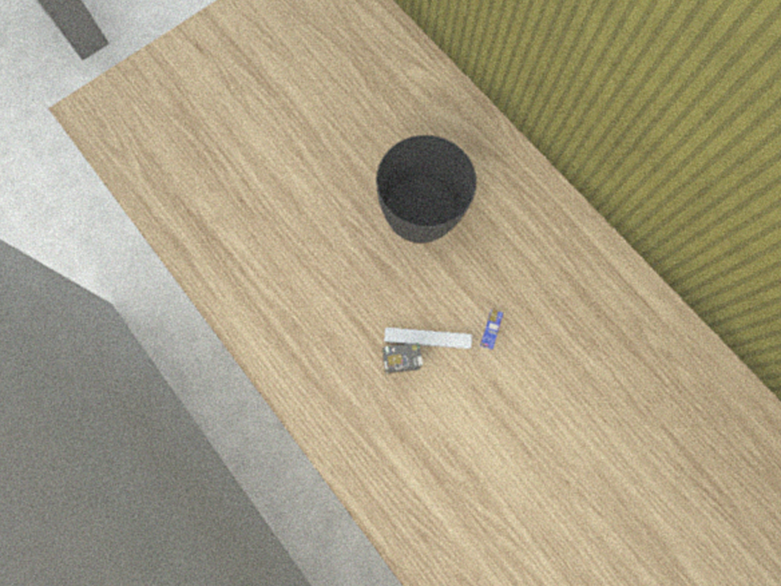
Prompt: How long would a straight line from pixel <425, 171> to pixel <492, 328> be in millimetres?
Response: 316 mm

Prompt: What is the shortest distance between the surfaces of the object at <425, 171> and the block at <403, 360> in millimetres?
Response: 181 mm

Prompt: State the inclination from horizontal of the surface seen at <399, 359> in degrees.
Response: 0 deg

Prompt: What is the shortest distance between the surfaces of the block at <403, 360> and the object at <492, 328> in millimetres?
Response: 110 mm

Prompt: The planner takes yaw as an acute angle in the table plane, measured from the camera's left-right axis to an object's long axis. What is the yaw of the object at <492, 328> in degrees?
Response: 71 deg

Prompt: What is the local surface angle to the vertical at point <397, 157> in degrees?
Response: 5 deg

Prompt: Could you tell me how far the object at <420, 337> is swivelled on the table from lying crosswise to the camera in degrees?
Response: 4 deg

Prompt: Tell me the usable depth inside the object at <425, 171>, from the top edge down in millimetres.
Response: 128 mm

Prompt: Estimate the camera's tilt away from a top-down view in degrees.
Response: 14 deg

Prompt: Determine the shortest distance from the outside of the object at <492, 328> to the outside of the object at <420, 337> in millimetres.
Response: 17 mm

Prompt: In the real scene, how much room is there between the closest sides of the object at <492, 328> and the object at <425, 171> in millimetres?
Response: 154 mm

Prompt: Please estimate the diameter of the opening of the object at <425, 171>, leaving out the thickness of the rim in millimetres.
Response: 163 mm

